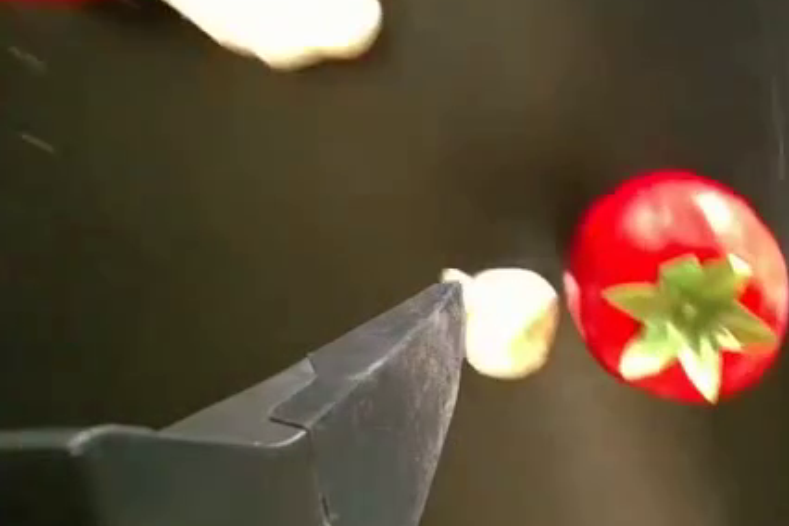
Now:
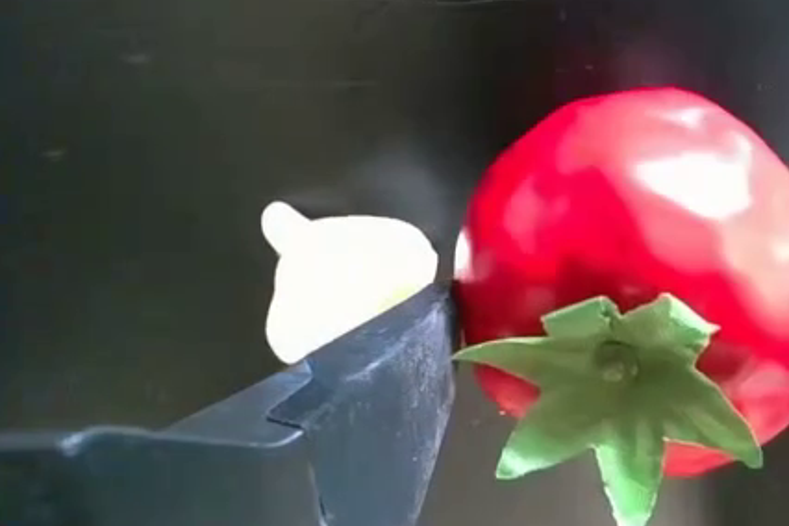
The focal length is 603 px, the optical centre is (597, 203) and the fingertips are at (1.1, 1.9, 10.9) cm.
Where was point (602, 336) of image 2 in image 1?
[682, 289]
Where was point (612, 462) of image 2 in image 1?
[688, 361]
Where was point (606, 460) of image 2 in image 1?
[685, 361]
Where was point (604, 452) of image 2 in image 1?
[683, 357]
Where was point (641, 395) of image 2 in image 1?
[696, 326]
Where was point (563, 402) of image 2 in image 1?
[657, 330]
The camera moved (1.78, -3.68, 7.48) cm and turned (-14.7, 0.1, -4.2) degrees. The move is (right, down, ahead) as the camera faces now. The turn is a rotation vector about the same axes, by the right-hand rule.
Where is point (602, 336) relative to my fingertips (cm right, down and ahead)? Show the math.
In image 1: (682, 289)
Lens distortion: small
With the camera's turn undone = (682, 289) rotated by (14.7, -0.1, 4.2) degrees = (680, 139)
Disparity in y = 139 - 336 = -197 px
Pixels from centre = 139 - 203 = -64 px
Depth = (focal length × move down - pixels from centre × move ahead) / disparity = (603 × (-3.68) - (-64) × 7.48) / (-197) = (-2219.04 - (-478.72)) / (-197) = -1740.32 / (-197) = 8.8 cm
Right of the camera = (x - centre x) × depth / focal length = (602 - 597) × 8.8 / 603 = 0.1 cm
Down from the camera = (y - centre y) × depth / focal length = (336 - 203) × 8.8 / 603 = 1.9 cm
From the fingertips = (right, down, depth) - fingertips = (0.1, 1.9, 8.8) - (1.1, 1.9, 10.9) = (-1.0, 0.0, -2.1) cm
If I closed now, would that point be between the fingertips? yes
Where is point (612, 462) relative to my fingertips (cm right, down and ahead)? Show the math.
In image 1: (688, 361)
Lens distortion: small
With the camera's turn undone = (688, 361) rotated by (14.7, -0.1, 4.2) degrees = (678, 209)
Disparity in y = 209 - 462 = -253 px
Pixels from centre = 209 - 203 = 6 px
Depth = (focal length × move down - pixels from centre × move ahead) / disparity = (603 × (-3.68) - 6 × 7.48) / (-253) = (-2219.04 - 44.88) / (-253) = -2263.92 / (-253) = 8.9 cm
Right of the camera = (x - centre x) × depth / focal length = (612 - 597) × 8.9 / 603 = 0.2 cm
Down from the camera = (y - centre y) × depth / focal length = (462 - 203) × 8.9 / 603 = 3.8 cm
From the fingertips = (right, down, depth) - fingertips = (0.2, 3.8, 8.9) - (1.1, 1.9, 10.9) = (-0.9, 1.9, -2.0) cm
If I closed now, would that point be between the fingertips? maybe
